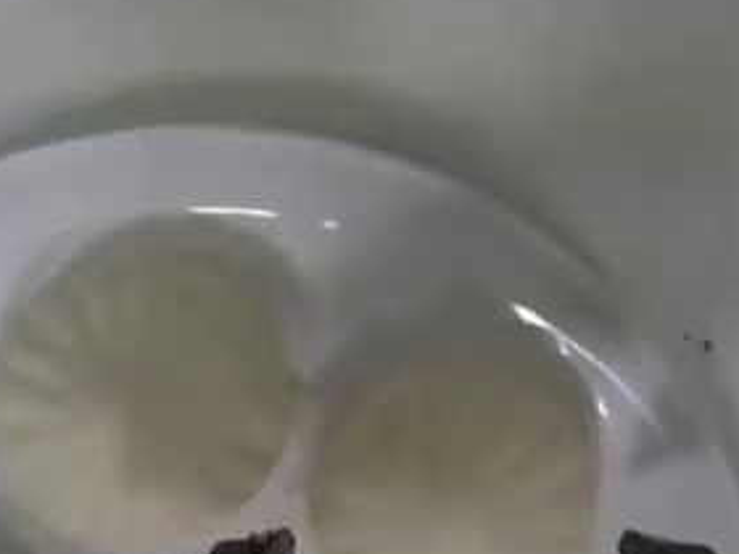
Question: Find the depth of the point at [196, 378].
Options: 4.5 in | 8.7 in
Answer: 8.7 in

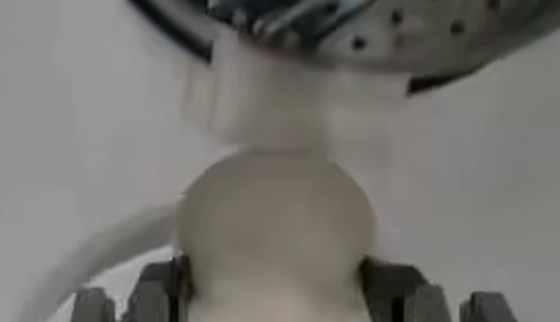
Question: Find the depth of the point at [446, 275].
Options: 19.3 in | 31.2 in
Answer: 19.3 in

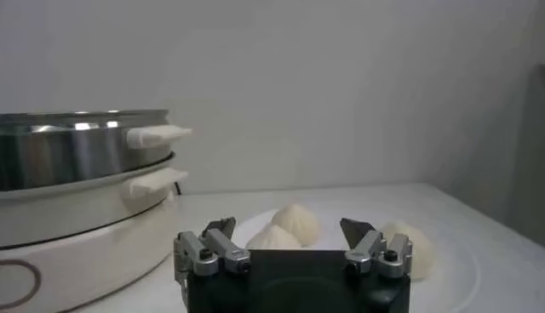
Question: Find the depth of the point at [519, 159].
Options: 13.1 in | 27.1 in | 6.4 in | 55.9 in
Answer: 27.1 in

